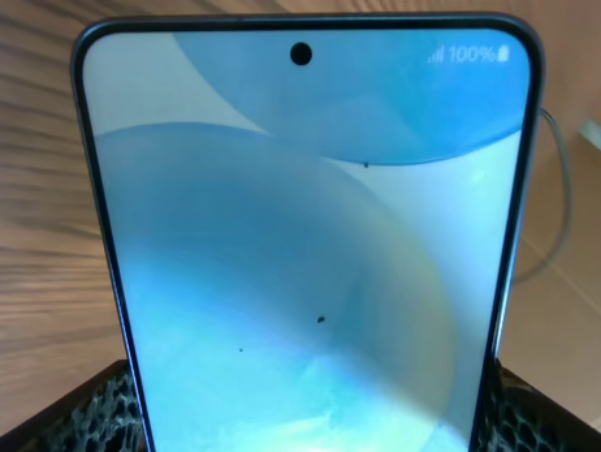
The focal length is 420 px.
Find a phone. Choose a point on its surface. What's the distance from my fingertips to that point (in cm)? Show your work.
Where the fingertips would meet: pixel (314, 385), depth ≈ 9.5 cm
Phone: pixel (307, 142), depth ≈ 7.3 cm
Forward = object depth - fingertip depth = 7.3 - 9.5 = -2.2 cm
Right of the fingertips ≈ -0.1 cm
Down from the fingertips ≈ -5.0 cm
Straight-line distance = √(forward² + right² + down²) = √((-2.2)² + (-0.1)² + (-5.0)²) = 5.5 cm
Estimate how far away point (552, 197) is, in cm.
83.5
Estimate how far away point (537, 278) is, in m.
0.835
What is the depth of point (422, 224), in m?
0.076
